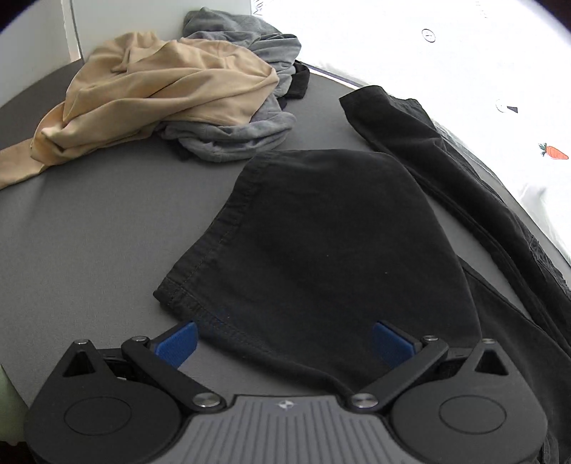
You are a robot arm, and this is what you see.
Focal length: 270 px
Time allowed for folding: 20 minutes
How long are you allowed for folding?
You are allowed 20 minutes for folding.
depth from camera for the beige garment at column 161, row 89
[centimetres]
25.1 cm.
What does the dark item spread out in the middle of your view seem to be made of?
Fabric
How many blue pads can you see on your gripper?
There are two blue pads.
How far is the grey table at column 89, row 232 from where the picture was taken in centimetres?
22.6 cm.
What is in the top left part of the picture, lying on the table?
A pile of beige and grey cloth
